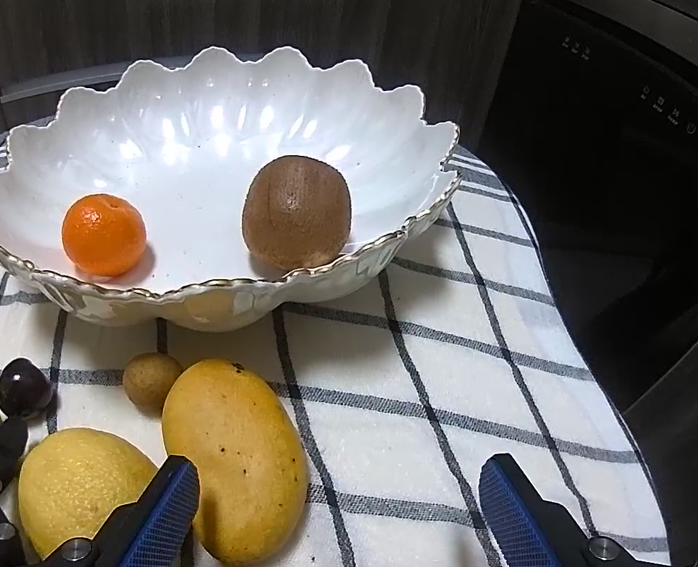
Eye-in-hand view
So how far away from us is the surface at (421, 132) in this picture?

267mm

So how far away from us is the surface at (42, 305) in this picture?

206mm

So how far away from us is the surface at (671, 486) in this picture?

325mm

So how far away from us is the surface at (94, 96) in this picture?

276mm

